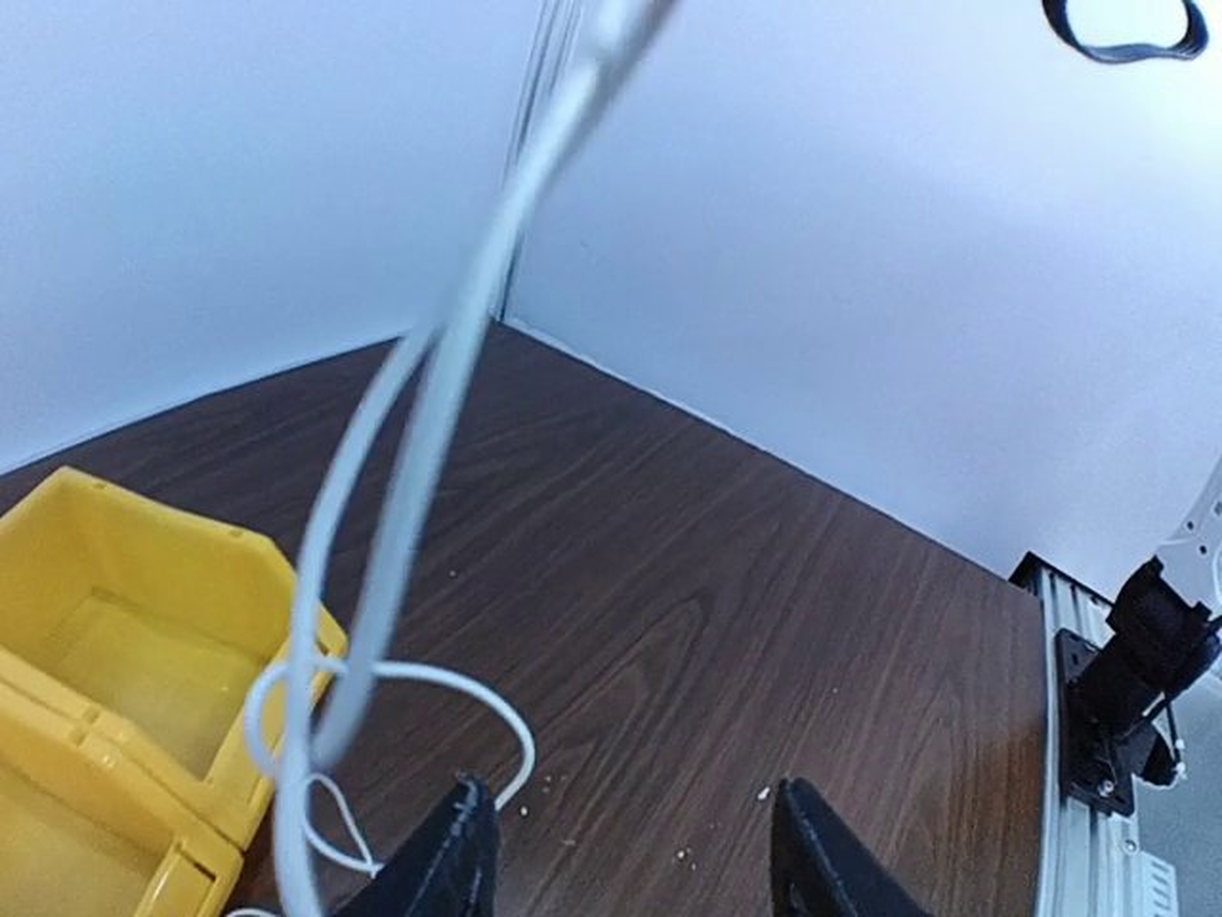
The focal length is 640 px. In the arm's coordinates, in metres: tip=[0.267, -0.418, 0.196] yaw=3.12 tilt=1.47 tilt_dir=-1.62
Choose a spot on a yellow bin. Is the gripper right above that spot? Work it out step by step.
Yellow bin: pixel (142, 606)
Spot straight below the gripper: below the picture
Offset right in the picture ≈ -0.235 m
Offset up in the picture ≈ 0.150 m
Picture right, in the arm's axes = (cos(yaw), sin(yaw)) = (cos(3.12), sin(3.12)) = (-1.000, 0.022)
Picture up, in the arm's axes = (-sin(yaw), cos(yaw)) = (-0.022, -1.000)
Move = offset right * picture right + offset up * picture up = -0.235 * (-1.000, 0.022) + 0.150 * (-0.022, -1.000) = (0.232, -0.155) m
New position = tip + move = (0.267, -0.418) + (0.232, -0.155) = (0.499, -0.573) m
Distance to move = sqrt(0.232^2 + (-0.155)^2) = 0.279 m
Lined up (within 0.02 m)? 0.279 >= 0.02, so no
